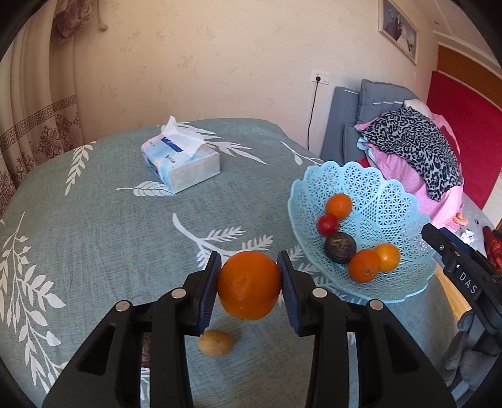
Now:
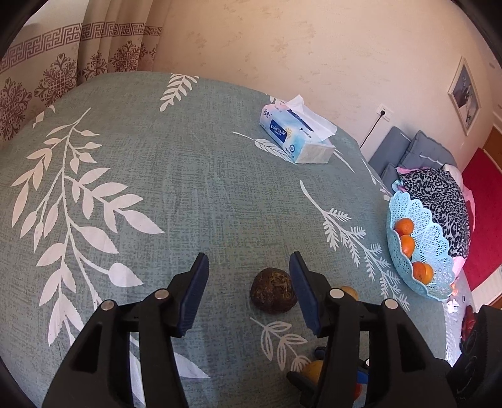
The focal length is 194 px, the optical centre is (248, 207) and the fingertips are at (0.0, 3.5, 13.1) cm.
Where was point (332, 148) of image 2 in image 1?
[214, 156]
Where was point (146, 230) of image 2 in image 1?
[57, 306]
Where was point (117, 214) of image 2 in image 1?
[44, 298]
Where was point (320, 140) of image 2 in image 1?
[189, 157]
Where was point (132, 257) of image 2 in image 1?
[53, 326]
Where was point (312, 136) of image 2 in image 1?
[177, 159]
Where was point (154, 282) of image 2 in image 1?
[65, 341]
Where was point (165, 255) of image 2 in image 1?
[68, 321]
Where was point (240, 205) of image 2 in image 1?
[110, 266]
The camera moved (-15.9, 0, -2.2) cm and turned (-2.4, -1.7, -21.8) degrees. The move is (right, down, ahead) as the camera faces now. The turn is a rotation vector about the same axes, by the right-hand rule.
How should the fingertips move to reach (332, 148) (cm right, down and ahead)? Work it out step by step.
Match in image 1: (214, 156)
Lens distortion: too large to triangulate
Depth by eye ≈ 30.7 cm
Right of the camera ≈ 14.6 cm
Down from the camera ≈ -10.3 cm
Offset = (right, down, depth) - fingertips = (14.6, -10.3, 30.7) - (0.0, 3.5, 13.1) = (14.6, -13.8, 17.6) cm
Between the fingers? no
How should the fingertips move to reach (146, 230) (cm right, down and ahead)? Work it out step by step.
Match in image 1: (57, 306)
Lens distortion: too large to triangulate
Depth by eye ≈ 14.7 cm
Right of the camera ≈ -8.7 cm
Down from the camera ≈ 1.9 cm
Offset = (right, down, depth) - fingertips = (-8.7, 1.9, 14.7) - (0.0, 3.5, 13.1) = (-8.7, -1.6, 1.6) cm
Between the fingers? no
